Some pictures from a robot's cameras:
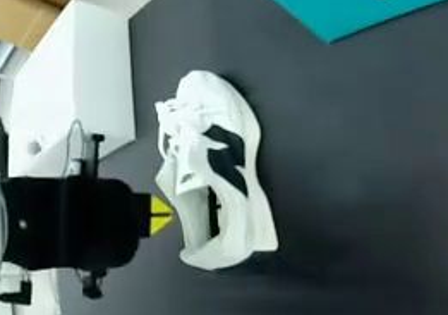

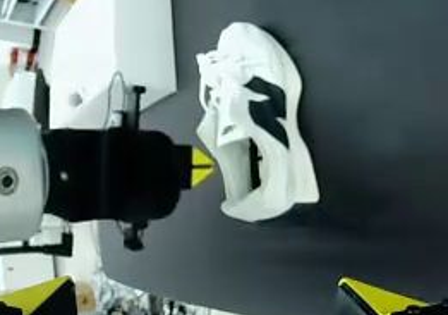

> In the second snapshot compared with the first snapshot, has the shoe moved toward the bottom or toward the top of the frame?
toward the top
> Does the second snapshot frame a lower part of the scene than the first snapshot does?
yes
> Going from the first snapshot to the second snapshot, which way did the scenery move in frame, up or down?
up
